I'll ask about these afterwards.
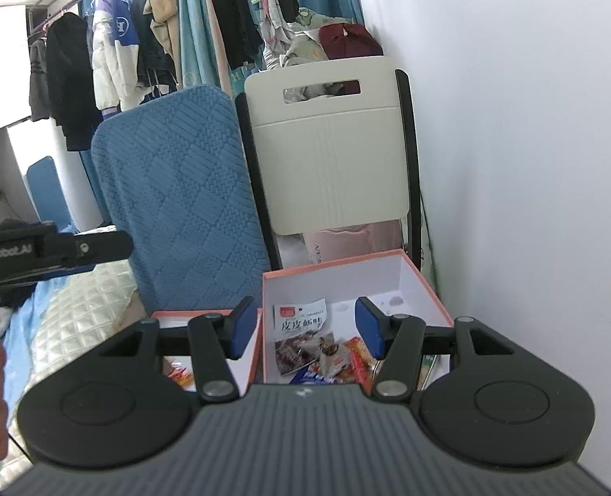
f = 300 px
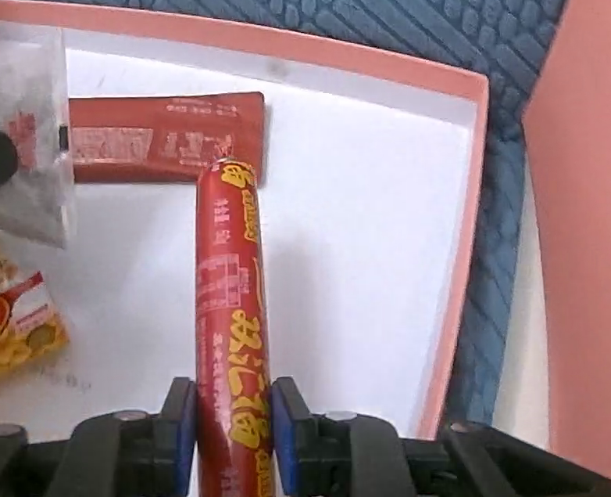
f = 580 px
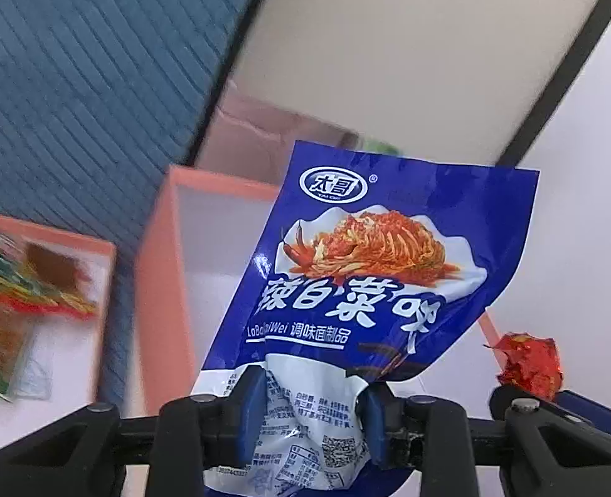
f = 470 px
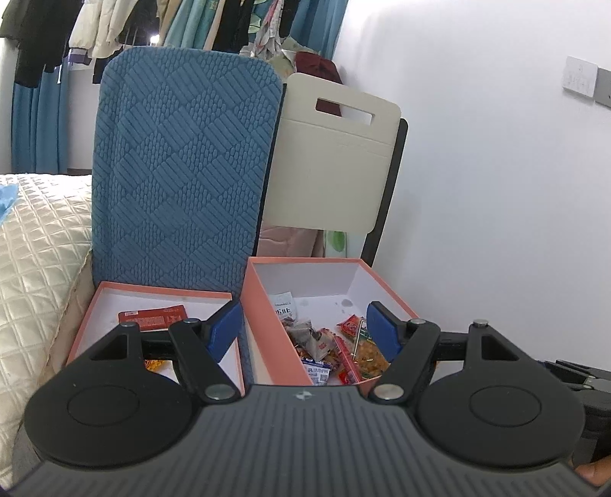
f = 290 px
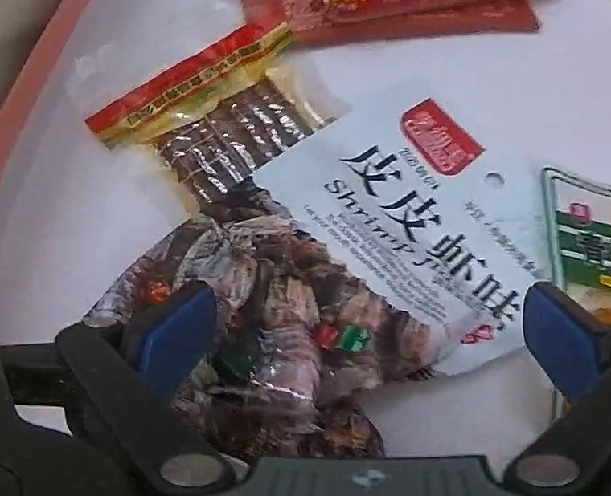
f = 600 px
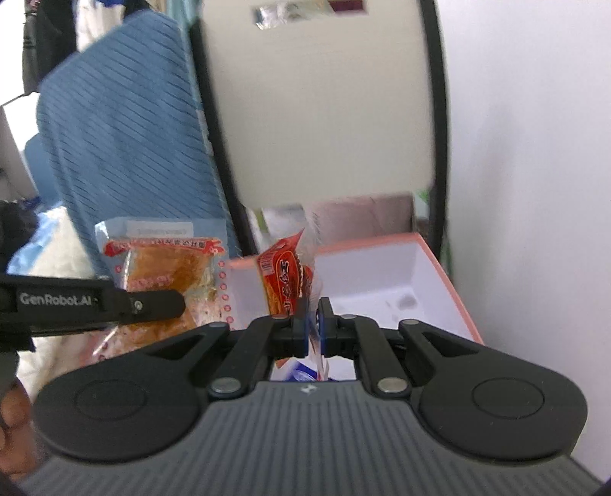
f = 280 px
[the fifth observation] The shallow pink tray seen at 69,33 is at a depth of 229 mm.
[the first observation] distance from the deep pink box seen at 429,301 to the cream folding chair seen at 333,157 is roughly 317 mm
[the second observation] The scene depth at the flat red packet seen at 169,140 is 251 mm.
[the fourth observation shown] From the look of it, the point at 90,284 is 500 mm from the camera.
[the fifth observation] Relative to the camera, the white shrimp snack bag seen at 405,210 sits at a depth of 237 mm.
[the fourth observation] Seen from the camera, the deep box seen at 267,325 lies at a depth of 498 mm.
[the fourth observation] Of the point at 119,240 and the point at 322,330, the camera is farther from the point at 322,330.
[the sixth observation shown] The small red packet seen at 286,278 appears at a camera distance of 149 mm.
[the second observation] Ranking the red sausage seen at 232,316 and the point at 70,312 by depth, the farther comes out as the point at 70,312.
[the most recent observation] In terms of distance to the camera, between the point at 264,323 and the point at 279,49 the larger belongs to the point at 279,49.
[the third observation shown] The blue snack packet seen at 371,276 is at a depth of 140 mm.
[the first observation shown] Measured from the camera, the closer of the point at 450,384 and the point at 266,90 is the point at 450,384.
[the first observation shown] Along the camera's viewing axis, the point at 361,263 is 567 mm out.
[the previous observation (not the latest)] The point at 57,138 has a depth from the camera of 232 mm.
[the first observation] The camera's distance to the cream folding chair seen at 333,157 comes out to 540 mm.
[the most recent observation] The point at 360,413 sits 48 mm from the camera.
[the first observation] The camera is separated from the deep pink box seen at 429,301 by 459 mm.
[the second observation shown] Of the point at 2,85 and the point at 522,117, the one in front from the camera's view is the point at 2,85.
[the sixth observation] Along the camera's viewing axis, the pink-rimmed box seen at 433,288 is 364 mm out.
